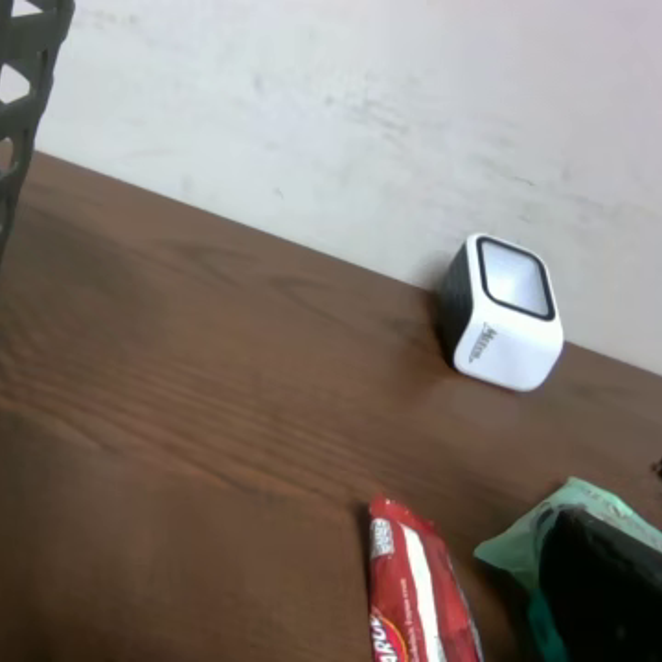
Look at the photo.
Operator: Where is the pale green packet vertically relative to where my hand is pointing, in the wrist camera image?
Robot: 19.0 centimeters down
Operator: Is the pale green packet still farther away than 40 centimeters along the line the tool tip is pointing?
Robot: nope
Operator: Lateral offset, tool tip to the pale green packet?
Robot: 14.7 centimeters to the right
